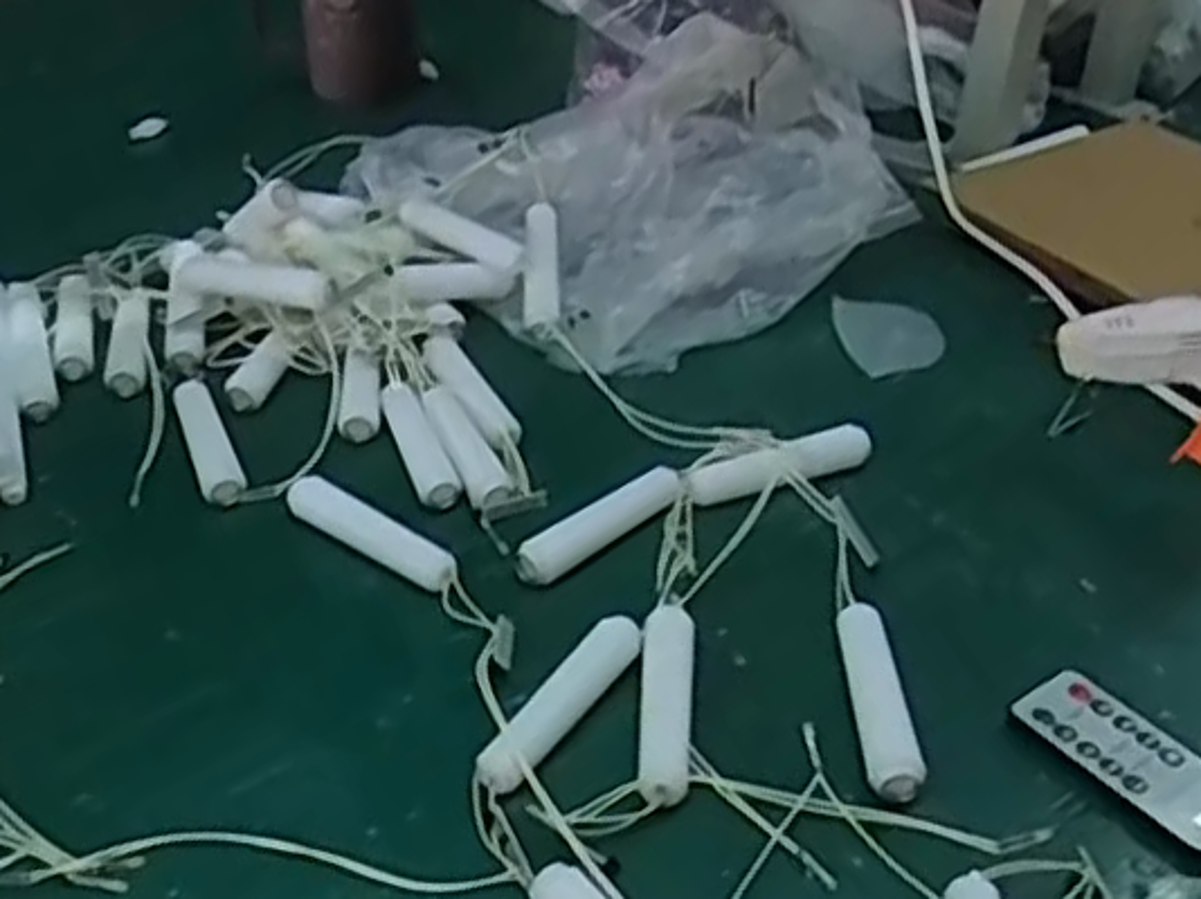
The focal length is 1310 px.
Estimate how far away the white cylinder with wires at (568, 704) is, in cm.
48.6
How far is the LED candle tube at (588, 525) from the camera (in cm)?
56.5
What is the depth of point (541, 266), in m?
0.71
